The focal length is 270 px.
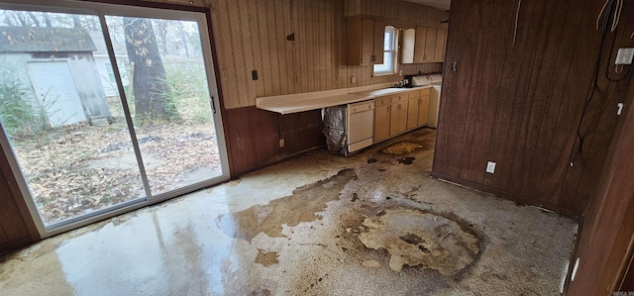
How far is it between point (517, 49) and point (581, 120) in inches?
31.3

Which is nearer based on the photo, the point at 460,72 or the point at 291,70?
the point at 460,72

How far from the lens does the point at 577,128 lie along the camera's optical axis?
7.48 feet

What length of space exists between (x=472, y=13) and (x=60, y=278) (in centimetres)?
403

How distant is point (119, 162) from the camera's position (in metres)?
2.66

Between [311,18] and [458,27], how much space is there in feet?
6.44

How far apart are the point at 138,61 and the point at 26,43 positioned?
0.72m

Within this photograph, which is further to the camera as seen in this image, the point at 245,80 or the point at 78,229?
the point at 245,80

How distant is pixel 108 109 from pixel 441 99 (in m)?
3.35

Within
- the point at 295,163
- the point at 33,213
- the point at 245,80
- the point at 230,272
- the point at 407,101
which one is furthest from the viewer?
the point at 407,101

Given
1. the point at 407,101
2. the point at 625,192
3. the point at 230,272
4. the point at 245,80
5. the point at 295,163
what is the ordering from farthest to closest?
the point at 407,101, the point at 295,163, the point at 245,80, the point at 230,272, the point at 625,192

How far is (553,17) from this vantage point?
2197mm

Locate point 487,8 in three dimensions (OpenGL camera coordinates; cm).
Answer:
(157, 128, -246)

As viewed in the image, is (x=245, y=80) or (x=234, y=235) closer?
(x=234, y=235)

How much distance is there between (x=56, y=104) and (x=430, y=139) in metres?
4.97

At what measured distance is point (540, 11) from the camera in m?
2.24

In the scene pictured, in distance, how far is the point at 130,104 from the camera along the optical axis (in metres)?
2.55

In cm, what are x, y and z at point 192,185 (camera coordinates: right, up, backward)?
(-145, -44, -313)

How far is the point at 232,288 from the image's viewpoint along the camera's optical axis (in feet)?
5.77

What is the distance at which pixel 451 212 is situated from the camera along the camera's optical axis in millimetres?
2551

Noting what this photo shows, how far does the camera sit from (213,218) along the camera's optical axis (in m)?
2.58

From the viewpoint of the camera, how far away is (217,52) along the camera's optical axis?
2.96 meters

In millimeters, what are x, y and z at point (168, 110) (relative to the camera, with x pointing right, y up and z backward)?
(-1577, 401, -2854)
